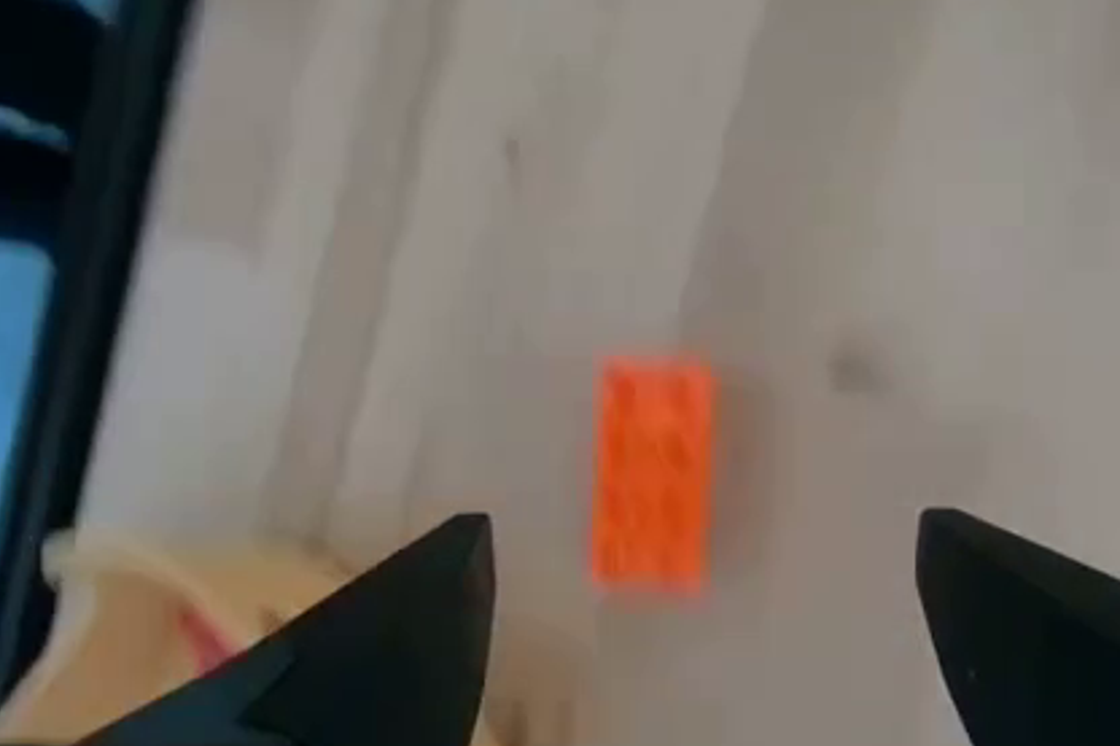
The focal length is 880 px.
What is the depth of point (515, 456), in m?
0.272
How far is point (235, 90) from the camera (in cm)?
28.8
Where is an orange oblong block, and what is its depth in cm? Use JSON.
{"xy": [655, 391], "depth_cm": 24.3}
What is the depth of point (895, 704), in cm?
25.2
